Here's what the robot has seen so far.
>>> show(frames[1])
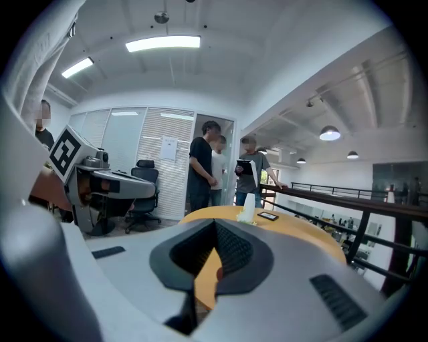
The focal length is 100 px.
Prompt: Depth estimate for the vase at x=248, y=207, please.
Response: 0.42 m

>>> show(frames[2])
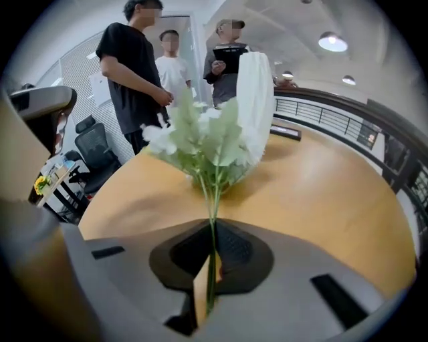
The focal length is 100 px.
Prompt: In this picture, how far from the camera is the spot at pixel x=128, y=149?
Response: 0.86 m

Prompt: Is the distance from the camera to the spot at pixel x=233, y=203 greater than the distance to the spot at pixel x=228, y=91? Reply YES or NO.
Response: NO

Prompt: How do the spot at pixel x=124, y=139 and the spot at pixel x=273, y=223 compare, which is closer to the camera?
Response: the spot at pixel x=273, y=223

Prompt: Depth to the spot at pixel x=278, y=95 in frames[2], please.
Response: 0.47 m

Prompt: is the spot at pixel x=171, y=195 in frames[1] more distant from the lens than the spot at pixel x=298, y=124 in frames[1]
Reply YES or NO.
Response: NO

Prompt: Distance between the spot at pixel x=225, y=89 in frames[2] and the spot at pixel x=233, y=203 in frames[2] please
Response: 0.76 m

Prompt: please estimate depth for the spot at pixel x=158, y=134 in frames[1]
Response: 1.26 m

